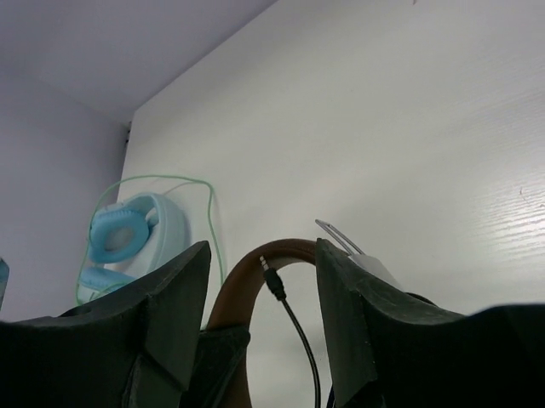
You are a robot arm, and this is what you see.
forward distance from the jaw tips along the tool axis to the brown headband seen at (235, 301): 2 cm
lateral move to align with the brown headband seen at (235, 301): 2 cm left
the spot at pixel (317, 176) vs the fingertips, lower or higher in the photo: higher
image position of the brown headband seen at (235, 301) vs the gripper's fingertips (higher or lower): lower
